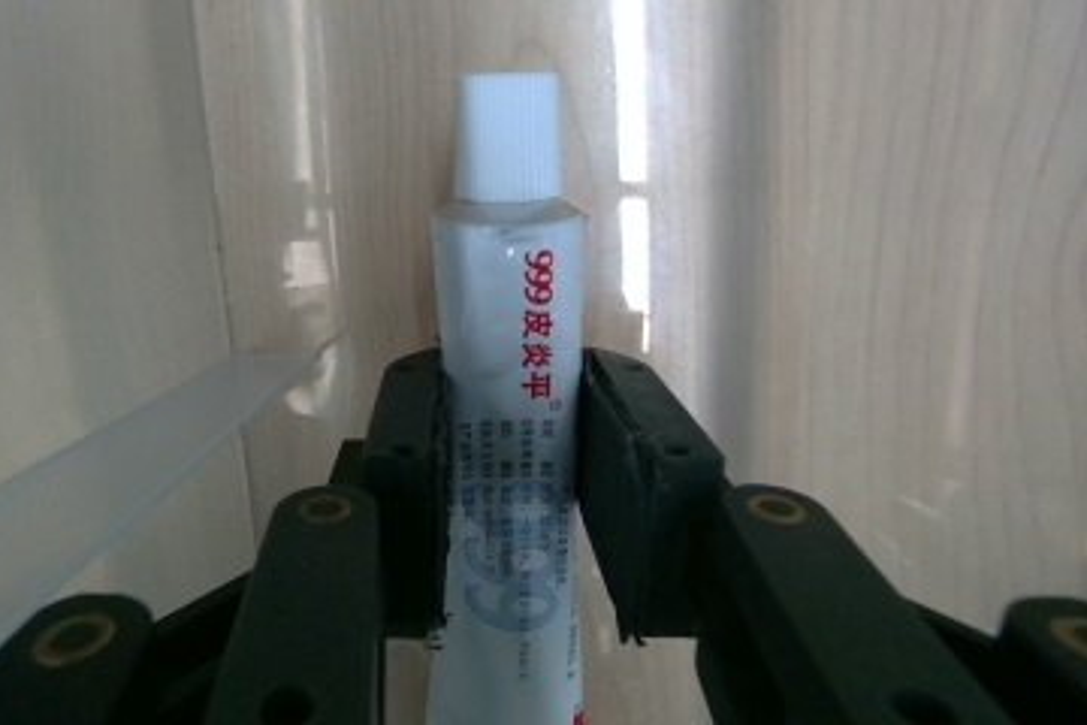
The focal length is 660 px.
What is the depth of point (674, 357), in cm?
12.2
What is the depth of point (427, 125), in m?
0.113
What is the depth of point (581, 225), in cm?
8.1
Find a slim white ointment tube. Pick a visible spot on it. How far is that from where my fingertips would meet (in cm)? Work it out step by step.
Where the fingertips would meet: at (509, 400), depth ≈ 11.2 cm
Slim white ointment tube: at (505, 409), depth ≈ 8.7 cm
Forward = object depth − fingertip depth = 8.7 − 11.2 = -2.5 cm
Right of the fingertips ≈ -0.3 cm
Down from the fingertips ≈ 0.0 cm
Distance = √(forward² + right² + down²) = √((-2.5)² + (-0.3)² + 0.0²) = 2.5 cm
